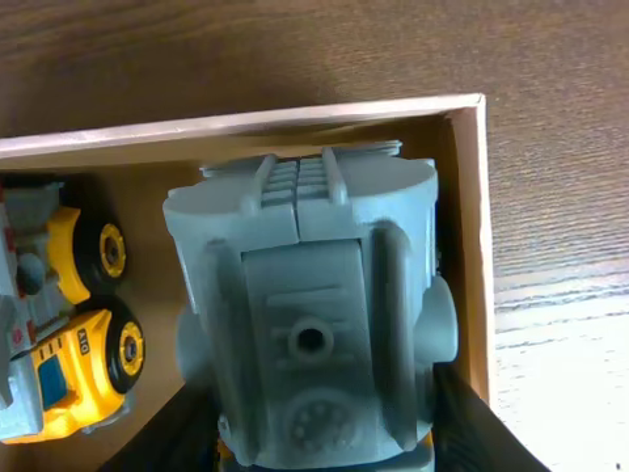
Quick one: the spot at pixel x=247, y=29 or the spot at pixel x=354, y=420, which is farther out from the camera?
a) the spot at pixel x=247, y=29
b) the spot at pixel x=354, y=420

a

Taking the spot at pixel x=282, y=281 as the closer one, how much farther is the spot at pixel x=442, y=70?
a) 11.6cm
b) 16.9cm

a

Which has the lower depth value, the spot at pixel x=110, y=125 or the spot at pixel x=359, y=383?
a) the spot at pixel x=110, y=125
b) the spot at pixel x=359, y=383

b

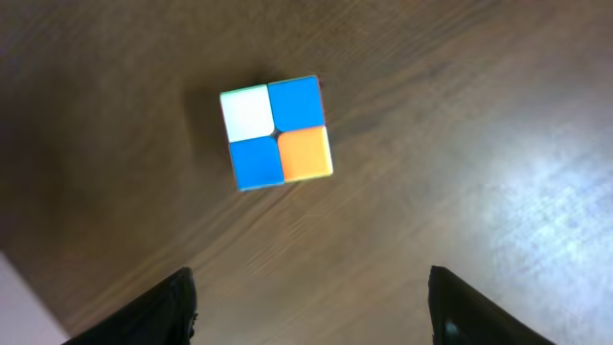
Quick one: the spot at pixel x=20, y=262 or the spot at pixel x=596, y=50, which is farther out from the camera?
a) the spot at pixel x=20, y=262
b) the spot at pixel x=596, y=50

a

